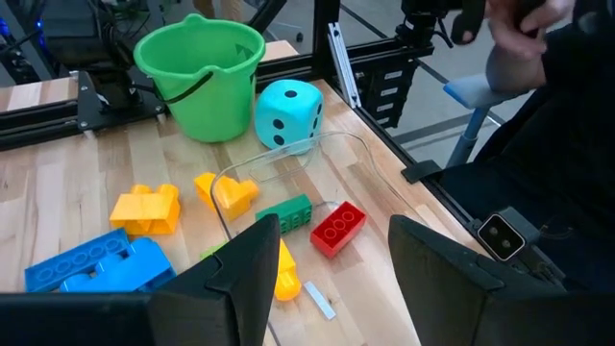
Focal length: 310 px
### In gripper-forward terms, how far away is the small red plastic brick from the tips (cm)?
21.3

